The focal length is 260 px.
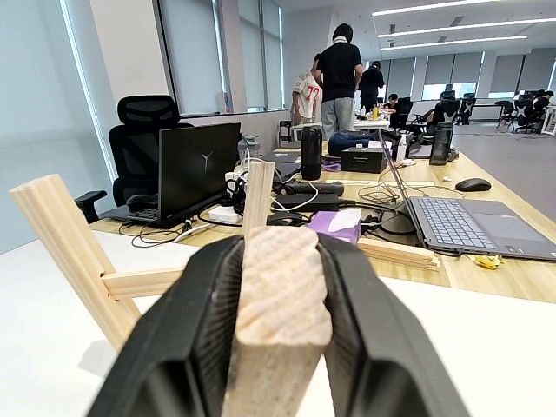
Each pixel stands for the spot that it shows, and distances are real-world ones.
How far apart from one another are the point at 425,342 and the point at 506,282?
0.527m

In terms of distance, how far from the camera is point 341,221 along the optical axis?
53.2 cm

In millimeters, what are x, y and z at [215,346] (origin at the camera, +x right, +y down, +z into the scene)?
(-14, 28, 61)

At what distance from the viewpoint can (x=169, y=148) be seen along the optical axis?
62.6cm

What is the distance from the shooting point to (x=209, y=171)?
31.87 inches

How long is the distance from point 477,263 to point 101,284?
587 mm

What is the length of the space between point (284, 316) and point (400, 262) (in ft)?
1.630

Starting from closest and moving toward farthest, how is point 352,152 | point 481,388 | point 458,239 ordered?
point 481,388 < point 458,239 < point 352,152

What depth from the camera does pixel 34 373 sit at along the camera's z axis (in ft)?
1.017

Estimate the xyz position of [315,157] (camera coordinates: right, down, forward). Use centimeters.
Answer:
(15.7, -27.1, 109.1)

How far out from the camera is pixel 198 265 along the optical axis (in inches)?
2.82

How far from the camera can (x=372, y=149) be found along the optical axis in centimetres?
120.1

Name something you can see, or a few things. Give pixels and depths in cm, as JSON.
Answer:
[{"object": "laptop", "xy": [195, 175], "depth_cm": 75.4}]

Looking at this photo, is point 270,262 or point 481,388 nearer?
point 270,262

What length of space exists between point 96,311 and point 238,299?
0.652 ft

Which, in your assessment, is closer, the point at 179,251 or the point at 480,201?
the point at 179,251

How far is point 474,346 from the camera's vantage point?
1.055 ft

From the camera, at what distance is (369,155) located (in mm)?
1178
